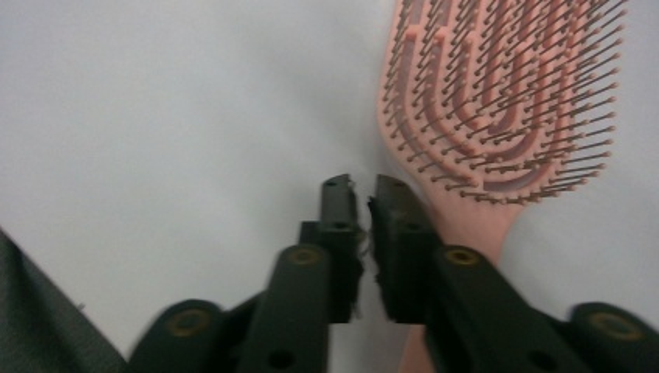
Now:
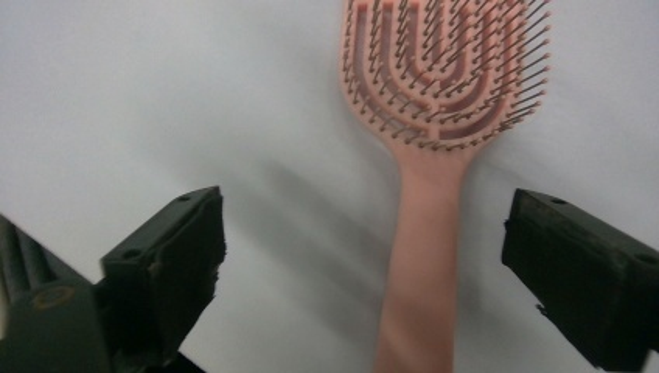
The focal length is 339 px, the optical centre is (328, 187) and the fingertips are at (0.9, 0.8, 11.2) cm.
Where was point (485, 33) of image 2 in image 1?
[540, 84]
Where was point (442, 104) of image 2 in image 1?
[488, 152]
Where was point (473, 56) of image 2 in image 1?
[525, 105]
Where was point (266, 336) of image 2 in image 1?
out of view
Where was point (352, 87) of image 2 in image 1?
[391, 121]
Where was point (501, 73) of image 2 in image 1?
[552, 128]
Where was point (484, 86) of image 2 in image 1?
[534, 138]
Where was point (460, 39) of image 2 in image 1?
[515, 87]
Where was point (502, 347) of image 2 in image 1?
out of view
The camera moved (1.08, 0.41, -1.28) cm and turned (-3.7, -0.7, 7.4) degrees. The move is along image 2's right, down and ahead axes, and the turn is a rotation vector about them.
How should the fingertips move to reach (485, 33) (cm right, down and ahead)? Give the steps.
Same point in image 1: (540, 84)
Lens distortion: small
Corrected for the turn = (540, 84) rotated by (3.7, 0.7, -7.4) degrees = (534, 31)
Shift in x = 534 - 485 = 49 px
Pixels from centre = 534 - 328 = 206 px
Depth = (focal length * move right - pixels from centre * move ahead) / shift = (339 * 1.08 - 206 * (-1.28)) / 49 = (366.12 - (-263.68)) / 49 = 629.8 / 49 = 12.9 cm
Right of the camera = (x - centre x) * depth / focal length = (485 - 328) * 12.9 / 339 = 6.0 cm
Down from the camera = (y - centre y) * depth / focal length = (33 - 187) * 12.9 / 339 = -5.9 cm
Offset = (right, down, depth) - fingertips = (6.0, -5.9, 12.9) - (0.9, 0.8, 11.2) = (5.1, -6.7, 1.7) cm
Between the fingers? no
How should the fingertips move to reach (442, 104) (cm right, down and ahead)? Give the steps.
Same point in image 1: (488, 152)
Lens distortion: small
Corrected for the turn = (488, 152) rotated by (3.7, 0.7, -7.4) degrees = (487, 108)
Shift in x = 487 - 442 = 45 px
Pixels from centre = 487 - 328 = 159 px
Depth = (focal length * move right - pixels from centre * move ahead) / shift = (339 * 1.08 - 159 * (-1.28)) / 45 = (366.12 - (-203.52)) / 45 = 569.64 / 45 = 12.7 cm
Right of the camera = (x - centre x) * depth / focal length = (442 - 328) * 12.7 / 339 = 4.3 cm
Down from the camera = (y - centre y) * depth / focal length = (104 - 187) * 12.7 / 339 = -3.1 cm
Offset = (right, down, depth) - fingertips = (4.3, -3.1, 12.7) - (0.9, 0.8, 11.2) = (3.4, -3.9, 1.5) cm
Between the fingers? no
